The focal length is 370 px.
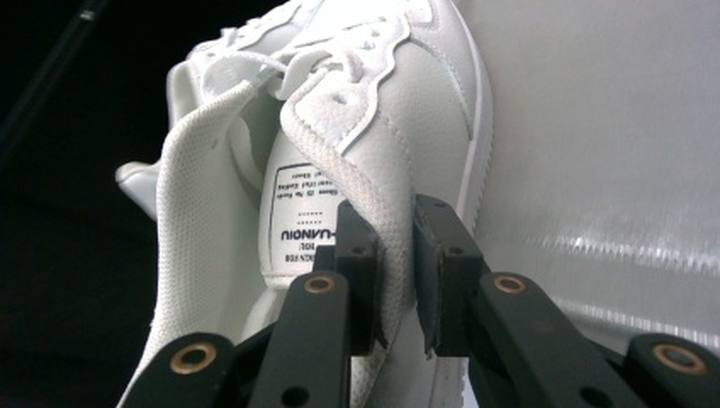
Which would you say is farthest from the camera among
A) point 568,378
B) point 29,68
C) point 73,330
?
point 73,330

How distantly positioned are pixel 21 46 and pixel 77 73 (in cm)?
11.9

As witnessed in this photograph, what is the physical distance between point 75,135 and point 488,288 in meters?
1.28

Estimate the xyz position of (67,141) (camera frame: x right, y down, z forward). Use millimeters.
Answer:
(-812, -171, 1017)

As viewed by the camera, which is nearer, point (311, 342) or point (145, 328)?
point (311, 342)

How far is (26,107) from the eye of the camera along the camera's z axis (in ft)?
3.11

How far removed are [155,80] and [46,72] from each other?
26.3 cm

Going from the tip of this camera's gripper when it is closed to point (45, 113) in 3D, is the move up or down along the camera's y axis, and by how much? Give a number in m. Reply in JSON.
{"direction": "up", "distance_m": 0.247}

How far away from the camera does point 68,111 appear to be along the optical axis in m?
1.01

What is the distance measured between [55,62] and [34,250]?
51.0 centimetres

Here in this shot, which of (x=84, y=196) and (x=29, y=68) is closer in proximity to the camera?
(x=29, y=68)

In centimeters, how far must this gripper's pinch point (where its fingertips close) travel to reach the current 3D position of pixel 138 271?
130.2

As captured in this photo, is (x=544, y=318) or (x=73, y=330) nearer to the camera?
(x=544, y=318)

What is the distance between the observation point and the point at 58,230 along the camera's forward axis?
3.385 feet

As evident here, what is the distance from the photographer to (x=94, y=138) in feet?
3.48

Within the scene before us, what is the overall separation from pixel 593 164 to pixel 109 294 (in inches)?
52.16

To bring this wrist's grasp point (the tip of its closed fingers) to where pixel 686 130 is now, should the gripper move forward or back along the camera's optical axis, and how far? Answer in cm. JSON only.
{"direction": "forward", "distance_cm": 3.6}

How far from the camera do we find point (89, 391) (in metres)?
1.08

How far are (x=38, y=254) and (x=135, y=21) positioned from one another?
0.71 meters

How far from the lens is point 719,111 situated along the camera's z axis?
145 millimetres

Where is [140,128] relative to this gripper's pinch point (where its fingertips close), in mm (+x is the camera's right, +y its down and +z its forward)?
(-691, -240, 1029)

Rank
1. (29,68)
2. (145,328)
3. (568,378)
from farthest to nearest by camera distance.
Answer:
(145,328) > (29,68) > (568,378)

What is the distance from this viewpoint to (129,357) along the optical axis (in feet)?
3.78

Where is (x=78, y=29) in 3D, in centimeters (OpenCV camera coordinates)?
(-77.4, -48.0, 101.1)

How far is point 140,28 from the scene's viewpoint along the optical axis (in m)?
1.09

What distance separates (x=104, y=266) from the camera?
1.11 meters

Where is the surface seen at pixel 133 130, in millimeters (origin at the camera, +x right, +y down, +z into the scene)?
(-695, -226, 1127)
